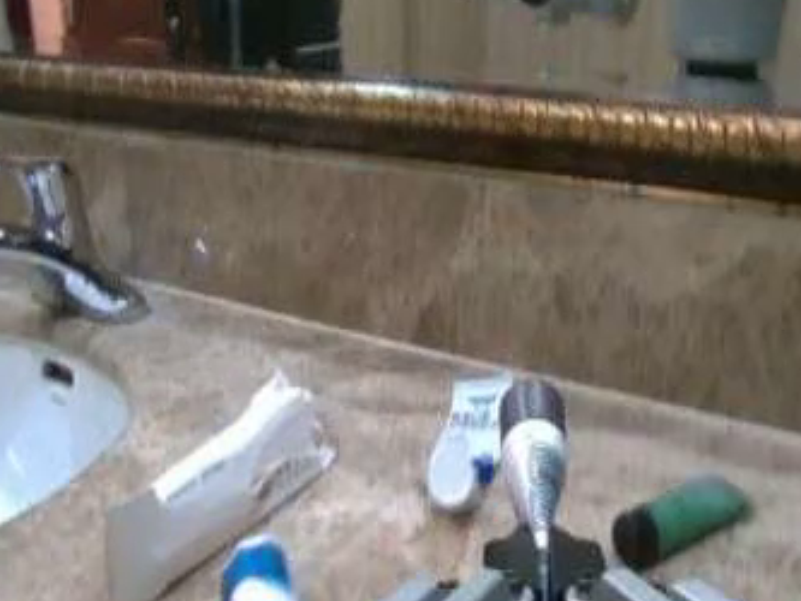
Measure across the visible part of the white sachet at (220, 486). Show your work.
Real size: about 15.9 cm
Endpoints: (106, 579), (315, 409)
Size in the image = sqrt((315 - 106)^2 + (579 - 409)^2) = 269 px
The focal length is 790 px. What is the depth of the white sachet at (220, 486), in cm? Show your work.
Depth = focal length * real size / size in the image = 790 * 15.9 / 269 = 46.7 cm
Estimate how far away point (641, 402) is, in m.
0.622
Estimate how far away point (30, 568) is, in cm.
45.7
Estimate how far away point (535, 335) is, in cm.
65.3
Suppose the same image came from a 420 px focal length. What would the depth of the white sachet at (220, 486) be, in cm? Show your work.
Depth = focal length * real size / size in the image = 420 * 15.9 / 269 = 24.8 cm
